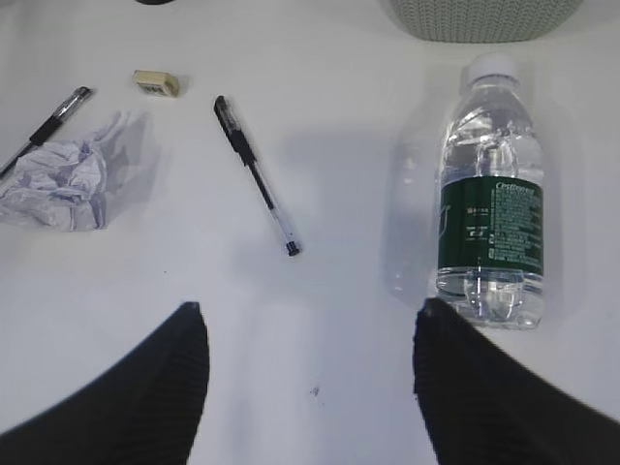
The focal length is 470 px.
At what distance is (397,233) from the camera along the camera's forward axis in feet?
1.120

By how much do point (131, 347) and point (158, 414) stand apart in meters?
0.305

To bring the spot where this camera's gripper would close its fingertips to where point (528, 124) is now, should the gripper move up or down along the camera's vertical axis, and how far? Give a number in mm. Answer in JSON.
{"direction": "up", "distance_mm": 81}

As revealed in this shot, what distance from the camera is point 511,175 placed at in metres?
0.278

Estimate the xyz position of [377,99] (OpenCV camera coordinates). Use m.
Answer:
(0.052, -0.091, 0.374)

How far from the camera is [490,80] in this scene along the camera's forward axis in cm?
31.2

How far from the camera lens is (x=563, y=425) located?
0.221 feet

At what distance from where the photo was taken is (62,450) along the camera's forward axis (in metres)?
0.062

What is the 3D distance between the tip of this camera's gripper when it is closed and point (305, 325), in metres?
0.223

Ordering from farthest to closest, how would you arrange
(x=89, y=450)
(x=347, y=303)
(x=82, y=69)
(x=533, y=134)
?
1. (x=82, y=69)
2. (x=347, y=303)
3. (x=533, y=134)
4. (x=89, y=450)

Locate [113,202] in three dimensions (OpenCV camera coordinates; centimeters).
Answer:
(-16.6, -1.0, 40.2)

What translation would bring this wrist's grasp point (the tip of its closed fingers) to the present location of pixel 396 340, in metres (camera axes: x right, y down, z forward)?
(0.059, 0.060, 0.201)

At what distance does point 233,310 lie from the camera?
0.353 metres

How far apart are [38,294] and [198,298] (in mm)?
142

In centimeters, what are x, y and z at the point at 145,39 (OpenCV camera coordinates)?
(-15.3, -16.2, 44.2)

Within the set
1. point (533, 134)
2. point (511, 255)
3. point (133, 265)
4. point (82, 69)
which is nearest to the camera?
point (511, 255)

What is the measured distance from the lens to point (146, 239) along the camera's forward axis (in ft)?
1.263

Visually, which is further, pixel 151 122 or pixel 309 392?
pixel 151 122

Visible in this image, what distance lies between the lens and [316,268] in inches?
13.68

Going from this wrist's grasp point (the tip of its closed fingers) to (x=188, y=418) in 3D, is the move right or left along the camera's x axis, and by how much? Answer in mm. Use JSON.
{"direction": "left", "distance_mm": 25}

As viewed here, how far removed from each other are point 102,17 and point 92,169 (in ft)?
0.622

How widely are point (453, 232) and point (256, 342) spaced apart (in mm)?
160

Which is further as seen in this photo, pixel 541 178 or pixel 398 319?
pixel 398 319

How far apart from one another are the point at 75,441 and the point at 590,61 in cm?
39.0

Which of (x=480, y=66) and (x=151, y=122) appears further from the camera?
(x=151, y=122)

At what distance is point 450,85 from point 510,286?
17.0 cm

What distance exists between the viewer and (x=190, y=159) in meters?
0.397
